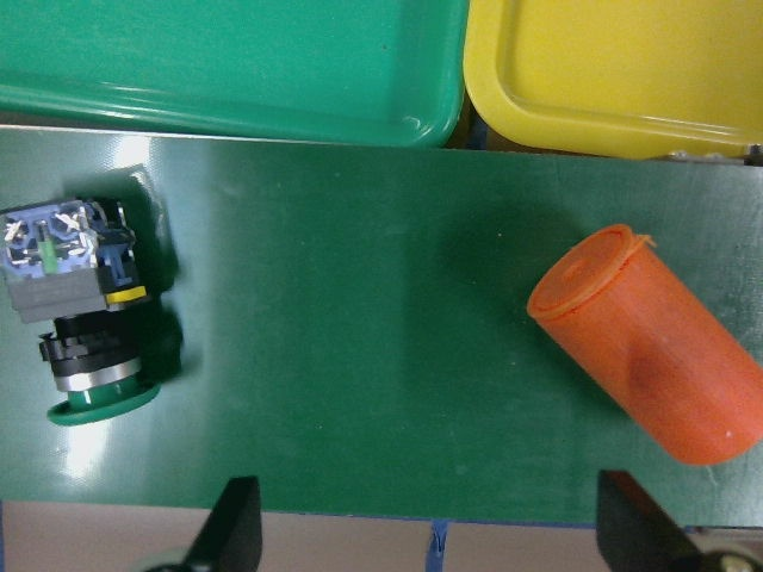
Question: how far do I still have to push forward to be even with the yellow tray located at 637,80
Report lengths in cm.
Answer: That'd be 13.2 centimetres.

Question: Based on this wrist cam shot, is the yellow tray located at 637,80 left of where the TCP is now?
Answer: no

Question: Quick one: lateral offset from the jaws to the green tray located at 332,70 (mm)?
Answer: 38 millimetres left, more or less.

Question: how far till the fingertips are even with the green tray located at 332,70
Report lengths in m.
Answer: About 0.127 metres.

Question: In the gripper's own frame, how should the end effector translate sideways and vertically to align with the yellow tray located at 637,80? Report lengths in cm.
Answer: It's 11.3 centimetres right and 14.6 centimetres up in the gripper's frame.

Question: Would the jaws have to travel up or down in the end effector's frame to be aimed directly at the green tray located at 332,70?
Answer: To aim directly at the green tray located at 332,70, the end effector must shift, in its own frame, up.

